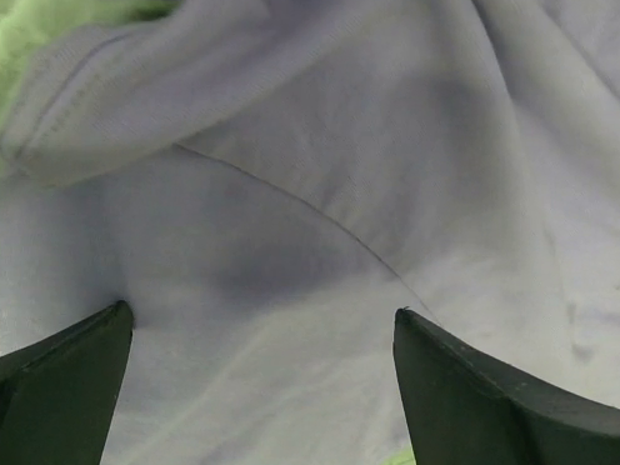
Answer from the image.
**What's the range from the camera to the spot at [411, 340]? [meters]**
0.129 meters

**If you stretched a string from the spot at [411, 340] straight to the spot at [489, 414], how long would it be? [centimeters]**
4.8 centimeters

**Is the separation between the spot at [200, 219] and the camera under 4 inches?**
no

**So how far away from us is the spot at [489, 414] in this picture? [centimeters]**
8.1 centimeters

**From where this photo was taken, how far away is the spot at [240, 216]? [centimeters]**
14.4 centimeters

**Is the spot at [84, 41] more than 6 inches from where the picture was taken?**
no

